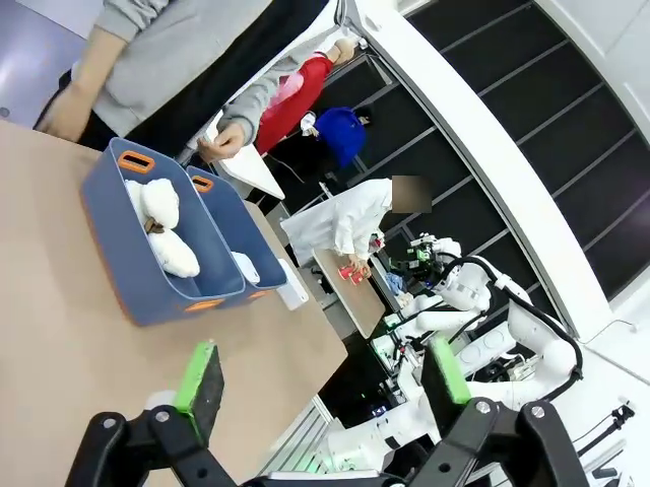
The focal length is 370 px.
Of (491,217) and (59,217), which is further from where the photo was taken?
(491,217)

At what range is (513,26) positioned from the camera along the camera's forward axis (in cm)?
367.8

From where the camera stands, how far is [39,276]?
0.333 metres

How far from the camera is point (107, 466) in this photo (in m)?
0.071

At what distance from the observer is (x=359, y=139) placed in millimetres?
4034

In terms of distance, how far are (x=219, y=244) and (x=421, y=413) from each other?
0.674 m

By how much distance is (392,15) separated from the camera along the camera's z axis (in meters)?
4.306

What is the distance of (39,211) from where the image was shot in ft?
1.237

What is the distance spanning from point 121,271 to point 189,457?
0.428 m

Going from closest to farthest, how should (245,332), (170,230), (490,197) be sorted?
(170,230) → (245,332) → (490,197)

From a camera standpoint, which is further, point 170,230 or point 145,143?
point 145,143

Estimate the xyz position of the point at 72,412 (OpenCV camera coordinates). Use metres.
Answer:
(-0.251, 0.163, 0.282)

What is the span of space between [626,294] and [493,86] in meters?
2.772

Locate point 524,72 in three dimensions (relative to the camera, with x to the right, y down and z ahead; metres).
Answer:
(2.393, -2.108, 3.594)

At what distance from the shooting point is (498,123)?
3.659m

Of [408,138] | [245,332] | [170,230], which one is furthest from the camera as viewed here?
[408,138]

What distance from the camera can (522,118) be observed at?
3.566 meters

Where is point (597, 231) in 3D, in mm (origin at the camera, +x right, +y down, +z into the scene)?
(2890, -182, 3141)

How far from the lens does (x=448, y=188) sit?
391.6cm

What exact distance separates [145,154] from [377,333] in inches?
75.54

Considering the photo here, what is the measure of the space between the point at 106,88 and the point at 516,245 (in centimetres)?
387.6

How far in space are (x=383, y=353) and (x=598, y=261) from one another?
2.766 meters
